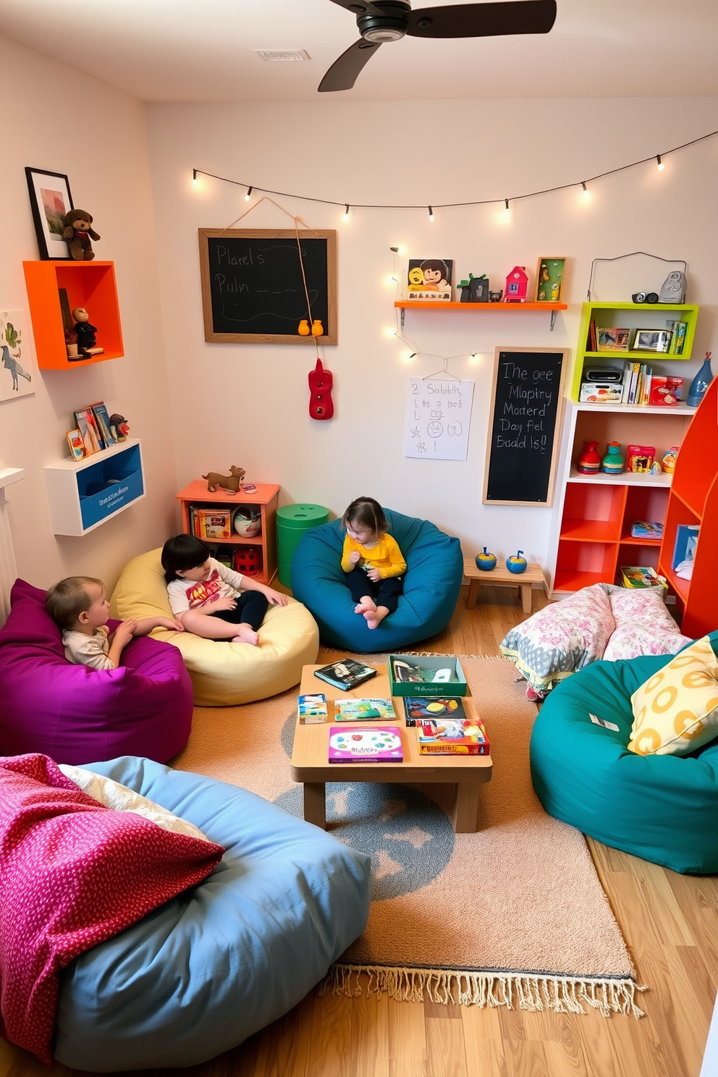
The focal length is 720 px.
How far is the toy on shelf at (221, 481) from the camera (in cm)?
416.8
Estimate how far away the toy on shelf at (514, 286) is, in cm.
377.5
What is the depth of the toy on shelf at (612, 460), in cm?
397.5
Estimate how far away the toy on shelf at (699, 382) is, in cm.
376.4
